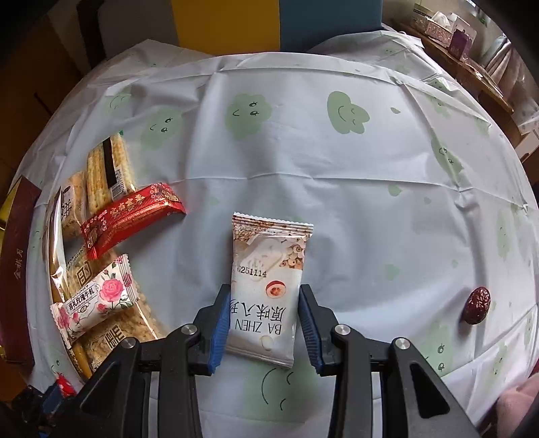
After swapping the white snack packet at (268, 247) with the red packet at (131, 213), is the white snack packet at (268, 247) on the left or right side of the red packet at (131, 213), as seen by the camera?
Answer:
left
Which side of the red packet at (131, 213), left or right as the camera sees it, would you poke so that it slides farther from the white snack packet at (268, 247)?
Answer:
right
